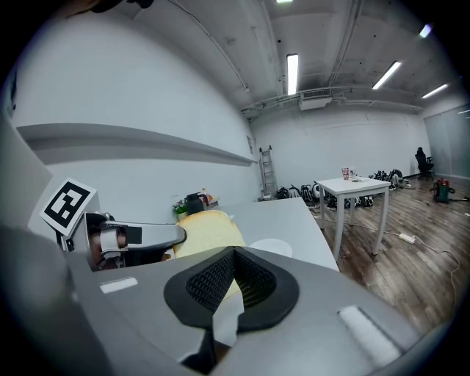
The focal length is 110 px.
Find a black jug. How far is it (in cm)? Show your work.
Location: (194, 205)
Edges: (186, 205), (207, 200)
Span in pixels = sqrt((207 - 186)**2 + (205 - 200)**2) = 22 px
Physical span ~ 17.6 cm
Distance from the camera = focal length * physical span / span in pixels = 110 * 17.6 / 22 = 88.0 cm
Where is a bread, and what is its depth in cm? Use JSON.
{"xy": [211, 229], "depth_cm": 15.8}
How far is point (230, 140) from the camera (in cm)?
184.0
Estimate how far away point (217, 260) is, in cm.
8.1
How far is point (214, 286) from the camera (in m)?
0.071
